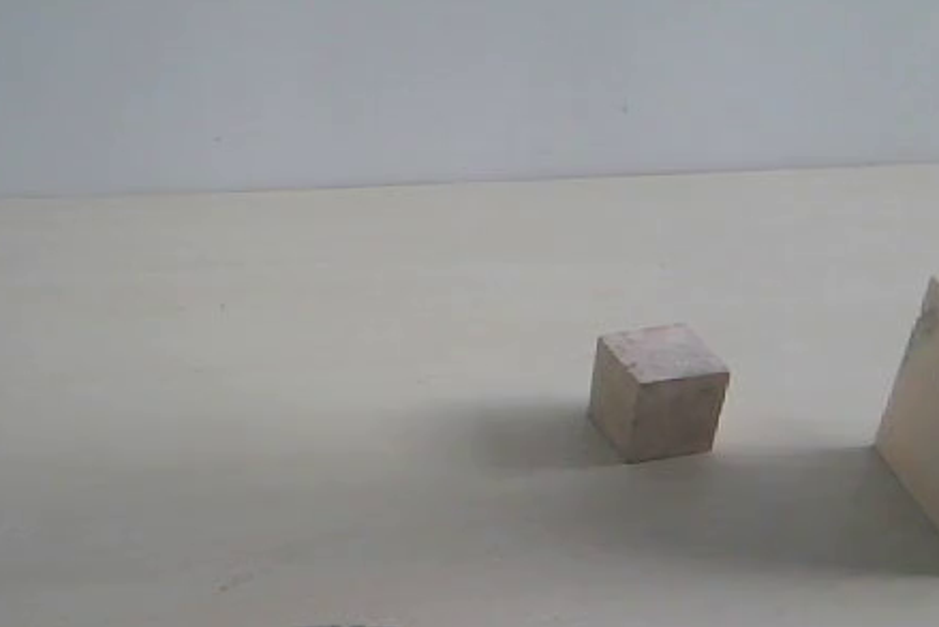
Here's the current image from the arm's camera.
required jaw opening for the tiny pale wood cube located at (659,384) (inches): 2.1
